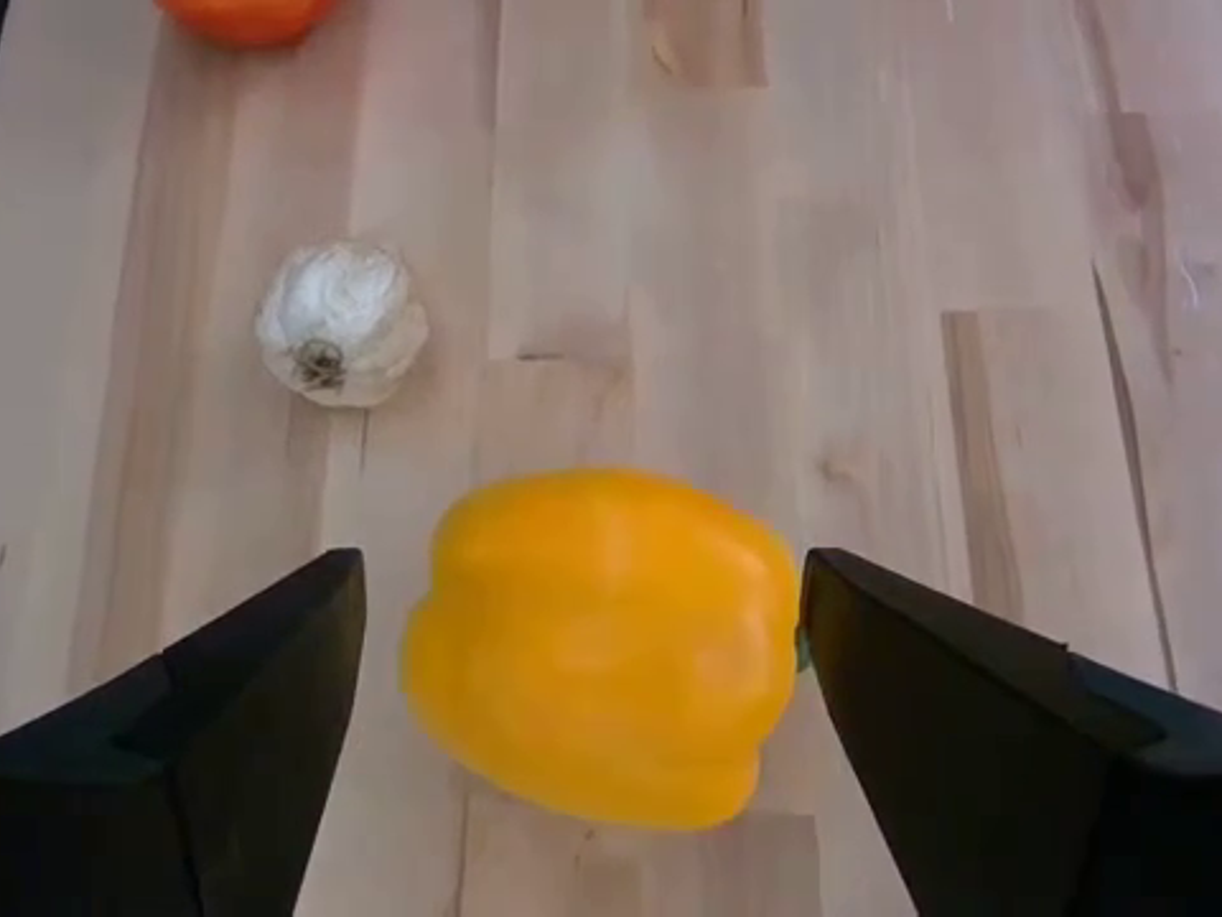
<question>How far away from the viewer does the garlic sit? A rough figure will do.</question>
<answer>210 millimetres.</answer>
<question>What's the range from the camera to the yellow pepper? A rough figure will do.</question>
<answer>155 millimetres.</answer>
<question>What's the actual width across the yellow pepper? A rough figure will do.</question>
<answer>72 millimetres.</answer>
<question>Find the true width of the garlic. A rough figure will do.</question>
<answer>40 millimetres.</answer>
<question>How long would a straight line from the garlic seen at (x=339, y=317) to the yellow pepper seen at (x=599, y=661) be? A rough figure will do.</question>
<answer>110 millimetres.</answer>
